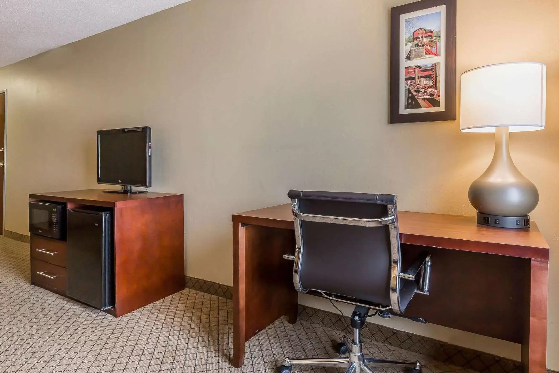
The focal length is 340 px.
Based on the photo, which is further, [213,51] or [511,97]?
[213,51]

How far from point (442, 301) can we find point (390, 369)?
1.42 ft

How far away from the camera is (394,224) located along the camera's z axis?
1224 millimetres

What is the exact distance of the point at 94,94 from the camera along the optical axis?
11.2 feet

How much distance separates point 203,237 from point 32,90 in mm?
3194

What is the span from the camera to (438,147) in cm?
177

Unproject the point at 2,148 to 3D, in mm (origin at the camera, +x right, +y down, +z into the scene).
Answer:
(-3802, -519, 4580)

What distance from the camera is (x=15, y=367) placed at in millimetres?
1697

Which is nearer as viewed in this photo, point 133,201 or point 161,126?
point 133,201

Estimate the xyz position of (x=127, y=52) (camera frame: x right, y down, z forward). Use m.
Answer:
(-1.41, -1.24, 3.10)

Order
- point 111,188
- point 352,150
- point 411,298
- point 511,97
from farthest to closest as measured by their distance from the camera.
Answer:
point 111,188 → point 352,150 → point 411,298 → point 511,97

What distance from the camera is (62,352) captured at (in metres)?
1.84

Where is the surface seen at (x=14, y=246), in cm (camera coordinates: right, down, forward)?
(-325, 73, 412)

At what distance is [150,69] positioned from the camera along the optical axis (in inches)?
116

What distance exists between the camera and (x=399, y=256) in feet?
4.13

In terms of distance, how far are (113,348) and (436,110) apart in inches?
85.4

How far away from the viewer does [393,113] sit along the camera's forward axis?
1.86m

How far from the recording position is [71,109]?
365cm

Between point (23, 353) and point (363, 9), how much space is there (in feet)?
8.80

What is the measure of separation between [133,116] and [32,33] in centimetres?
142

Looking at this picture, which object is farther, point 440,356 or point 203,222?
point 203,222

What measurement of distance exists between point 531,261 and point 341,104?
1265 mm

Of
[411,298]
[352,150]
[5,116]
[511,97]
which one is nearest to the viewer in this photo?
[511,97]
